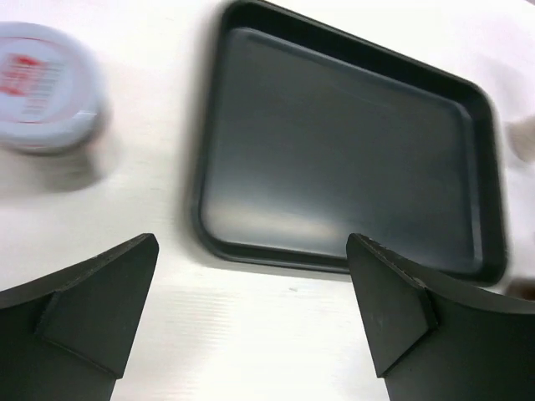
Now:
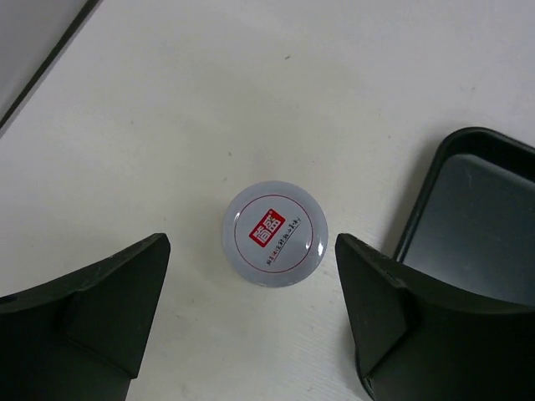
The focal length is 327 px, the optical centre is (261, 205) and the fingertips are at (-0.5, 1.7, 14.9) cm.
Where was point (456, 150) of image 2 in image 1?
[234, 24]
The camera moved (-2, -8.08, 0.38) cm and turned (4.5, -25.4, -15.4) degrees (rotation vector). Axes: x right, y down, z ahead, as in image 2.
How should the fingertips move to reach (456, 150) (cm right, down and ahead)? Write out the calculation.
Match in image 1: (234, 24)
Lens distortion: small
Corrected for the turn = (234, 24) rotated by (-4.5, 25.4, 15.4) degrees = (431, 60)
Parallax in y = 60 - 150 = -90 px
Pixels from centre = 60 - 205 = -145 px
Depth = (focal length · move down - pixels from centre · move ahead) / parallax = (327 · (-8.08) - (-145) · 0.38) / (-90) = (-2642.16 - (-55.1)) / (-90) = -2587.06 / (-90) = 28.7 cm
Right of the camera ≈ 17.4 cm
Down from the camera ≈ -4.8 cm
From the fingertips = (right, down, depth) - fingertips = (17.4, -4.8, 28.7) - (-0.5, 1.7, 14.9) = (17.9, -6.5, 13.8) cm
Between the fingers? no
